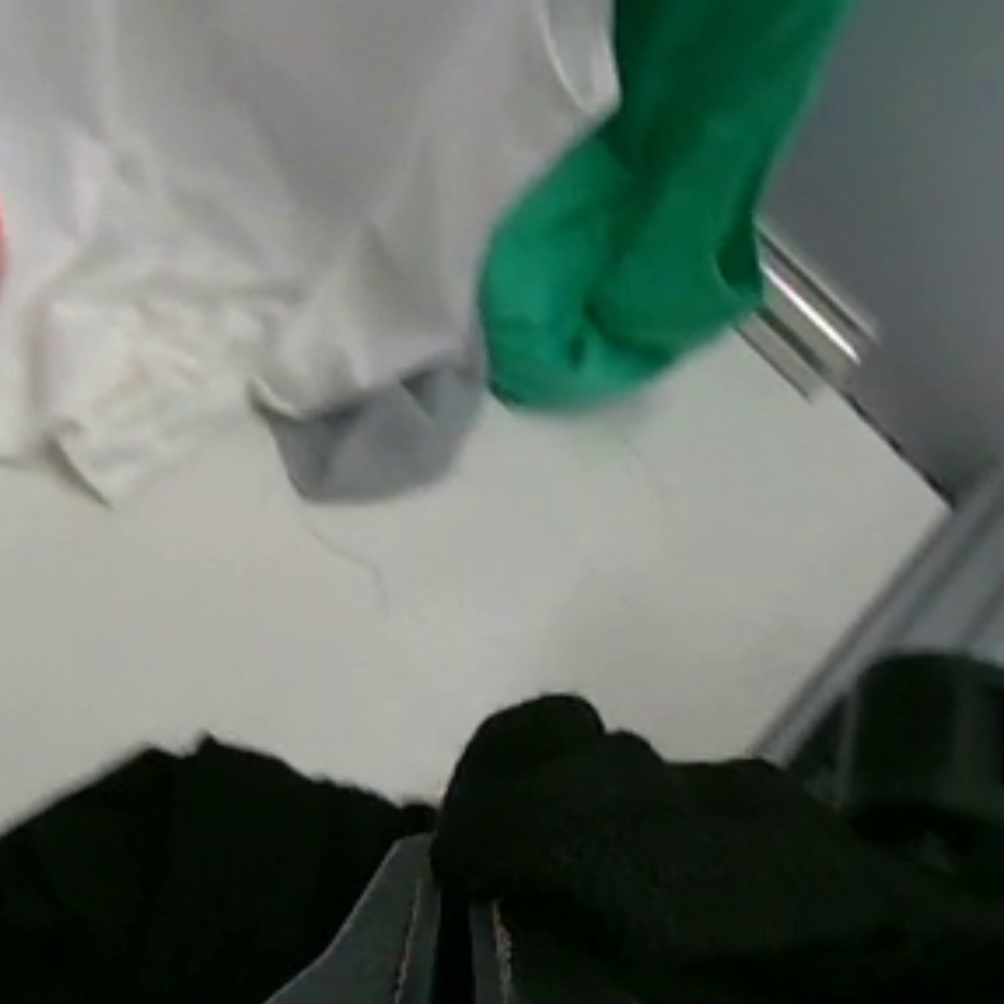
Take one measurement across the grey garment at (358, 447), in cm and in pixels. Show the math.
Real span: about 9.0 cm
Edge pixels: (288, 467), (476, 414)
Apparent span = sqrt((476 - 288)^2 + (467 - 414)^2) = 195 px
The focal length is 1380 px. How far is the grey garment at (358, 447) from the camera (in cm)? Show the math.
Depth = focal length * real span / apparent span = 1380 * 9.0 / 195 = 63.7 cm
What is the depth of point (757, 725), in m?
0.64
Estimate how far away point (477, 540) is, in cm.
61.6
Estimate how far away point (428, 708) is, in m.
0.57
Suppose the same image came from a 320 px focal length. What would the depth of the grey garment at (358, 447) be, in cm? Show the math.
Depth = focal length * real span / apparent span = 320 * 9.0 / 195 = 14.8 cm
